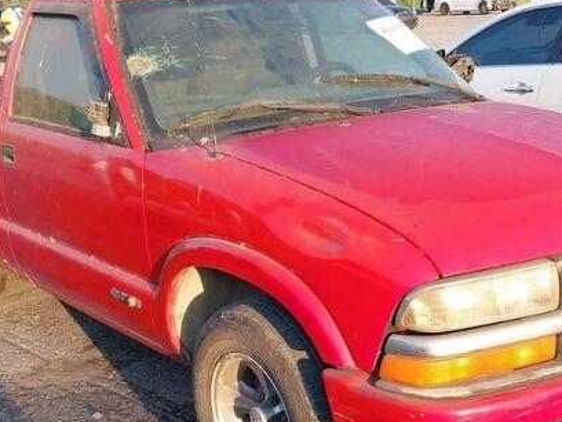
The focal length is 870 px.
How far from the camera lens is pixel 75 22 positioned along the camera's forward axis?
12.9 ft

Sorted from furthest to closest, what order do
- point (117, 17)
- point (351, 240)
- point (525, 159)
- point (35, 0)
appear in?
1. point (35, 0)
2. point (117, 17)
3. point (525, 159)
4. point (351, 240)

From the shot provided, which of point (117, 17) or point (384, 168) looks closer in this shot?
point (384, 168)

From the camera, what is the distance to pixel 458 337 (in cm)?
239

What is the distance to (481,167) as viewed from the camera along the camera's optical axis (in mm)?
2907

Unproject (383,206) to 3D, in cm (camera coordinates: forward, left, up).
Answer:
(262, -31, 1)

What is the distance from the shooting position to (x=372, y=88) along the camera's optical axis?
381 centimetres

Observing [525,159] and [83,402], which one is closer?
[525,159]

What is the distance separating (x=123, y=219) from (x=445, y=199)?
54.9 inches

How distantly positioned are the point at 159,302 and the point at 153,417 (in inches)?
30.2

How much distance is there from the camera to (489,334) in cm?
241

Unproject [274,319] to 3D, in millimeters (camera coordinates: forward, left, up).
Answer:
(2779, 20, -348)

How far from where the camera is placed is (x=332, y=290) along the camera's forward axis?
253cm

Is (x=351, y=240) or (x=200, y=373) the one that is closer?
(x=351, y=240)

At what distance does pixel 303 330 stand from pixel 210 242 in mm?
490

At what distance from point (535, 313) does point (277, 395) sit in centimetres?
91

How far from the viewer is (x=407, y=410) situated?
2374mm

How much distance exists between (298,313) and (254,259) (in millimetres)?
253

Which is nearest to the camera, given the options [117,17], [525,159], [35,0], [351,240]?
[351,240]

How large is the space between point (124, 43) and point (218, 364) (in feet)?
4.63

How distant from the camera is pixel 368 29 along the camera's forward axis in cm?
413

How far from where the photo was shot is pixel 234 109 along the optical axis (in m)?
3.46

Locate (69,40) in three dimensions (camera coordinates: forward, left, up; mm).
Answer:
(3963, 947, 760)
